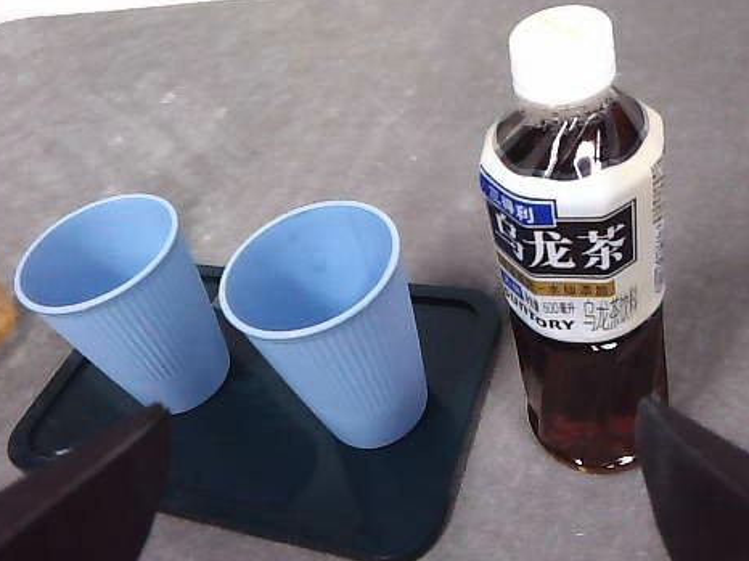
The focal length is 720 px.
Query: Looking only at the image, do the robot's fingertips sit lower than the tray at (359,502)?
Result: Nope.
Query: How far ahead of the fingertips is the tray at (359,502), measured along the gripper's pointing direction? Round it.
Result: About 17 centimeters.
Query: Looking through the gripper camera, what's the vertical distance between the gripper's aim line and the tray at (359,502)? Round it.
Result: Nudge it 17 centimeters down.
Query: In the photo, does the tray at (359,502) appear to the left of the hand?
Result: Yep.
